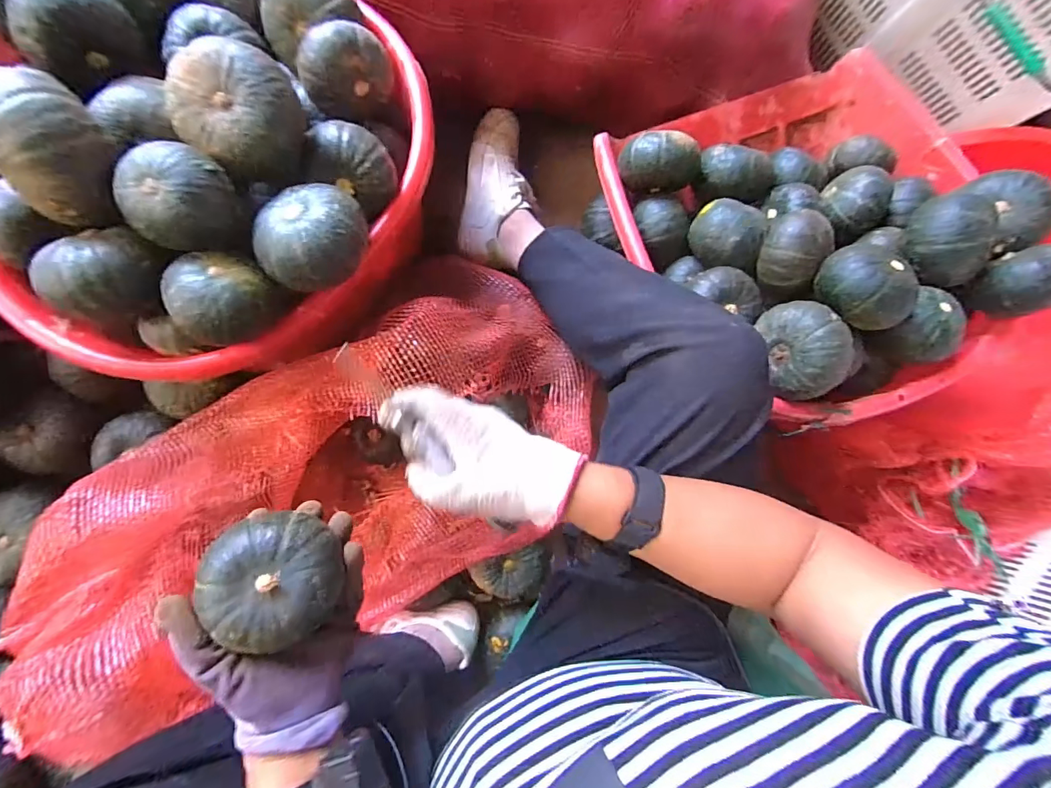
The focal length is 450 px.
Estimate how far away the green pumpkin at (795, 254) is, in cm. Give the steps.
Opposite edges: (795, 210), (795, 298)
Actual size: about 9.8 cm
Apparent size = 298 - 210 = 88 px
Depth = focal length * actual size / apparent size = 450 * 9.8 / 88 = 50.1 cm
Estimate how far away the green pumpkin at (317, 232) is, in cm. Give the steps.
Opposite edges: (252, 238), (368, 238)
Actual size: about 10.4 cm
Apparent size = 368 - 252 = 116 px
Depth = focal length * actual size / apparent size = 450 * 10.4 / 116 = 40.3 cm
